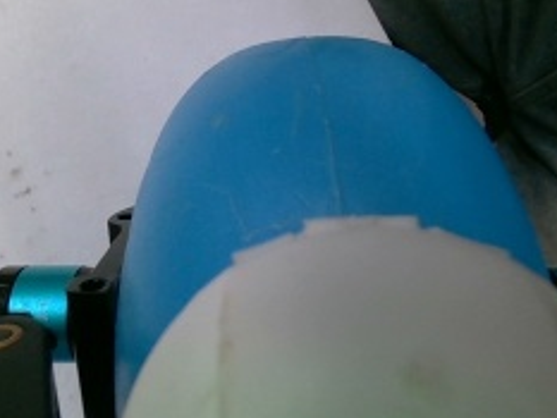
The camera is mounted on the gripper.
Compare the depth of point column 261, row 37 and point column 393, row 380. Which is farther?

Point column 261, row 37.

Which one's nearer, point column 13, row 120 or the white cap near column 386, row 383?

The white cap near column 386, row 383.

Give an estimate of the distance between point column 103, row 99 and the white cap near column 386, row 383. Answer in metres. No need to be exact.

0.22m.

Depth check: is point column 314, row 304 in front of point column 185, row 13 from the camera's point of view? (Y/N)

Y.

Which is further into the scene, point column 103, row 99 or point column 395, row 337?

Point column 103, row 99.

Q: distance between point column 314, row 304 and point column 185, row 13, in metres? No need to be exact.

0.22m.

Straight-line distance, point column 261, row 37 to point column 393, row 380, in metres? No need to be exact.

0.21m.

